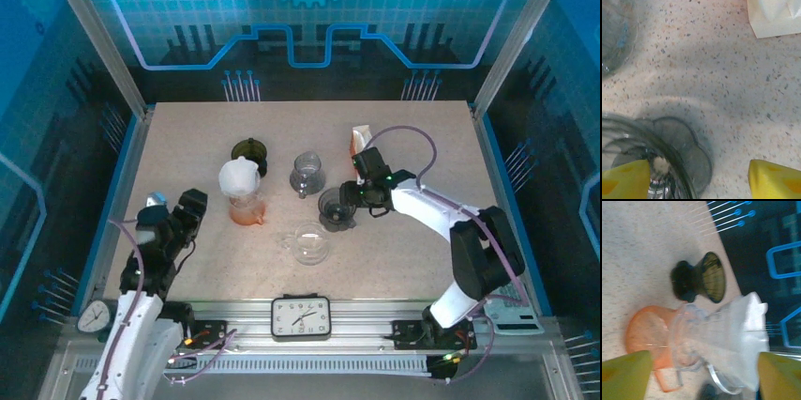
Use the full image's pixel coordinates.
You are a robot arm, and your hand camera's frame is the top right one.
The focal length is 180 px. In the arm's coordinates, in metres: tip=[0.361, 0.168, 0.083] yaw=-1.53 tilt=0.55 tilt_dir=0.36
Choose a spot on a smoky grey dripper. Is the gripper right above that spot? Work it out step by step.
Smoky grey dripper: at (615, 150)
Spot straight below the gripper: (698, 169)
Offset right in the picture ~ -0.067 m
Offset up in the picture ~ 0.002 m
Picture right, in the arm's axes = (cos(yaw), sin(yaw)) = (cos(-1.53), sin(-1.53)) = (0.041, -0.999)
Picture up, in the arm's axes = (-sin(yaw), cos(yaw)) = (0.999, 0.041)
Move = offset right * picture right + offset up * picture up = -0.067 * (0.041, -0.999) + 0.002 * (0.999, 0.041) = (-0.001, 0.067) m
Target = tip + move = (0.361, 0.168) + (-0.001, 0.067) = (0.360, 0.235) m
Distance to move = sqrt((-0.001)**2 + 0.067**2) = 0.067 m
Lined up (within 0.02 m)? 0.067 >= 0.02, so no
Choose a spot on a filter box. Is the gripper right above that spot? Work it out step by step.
Filter box: at (784, 9)
Spot straight below the gripper: (698, 169)
Offset right in the picture ~ 0.056 m
Offset up in the picture ~ 0.104 m
Picture right, in the arm's axes = (cos(yaw), sin(yaw)) = (cos(-1.53), sin(-1.53)) = (0.041, -0.999)
Picture up, in the arm's axes = (-sin(yaw), cos(yaw)) = (0.999, 0.041)
Move = offset right * picture right + offset up * picture up = 0.056 * (0.041, -0.999) + 0.104 * (0.999, 0.041) = (0.106, -0.052) m
Target = tip + move = (0.361, 0.168) + (0.106, -0.052) = (0.467, 0.116) m
Distance to move = sqrt(0.106**2 + (-0.052)**2) = 0.118 m
Lined up (within 0.02 m)? 0.118 >= 0.02, so no
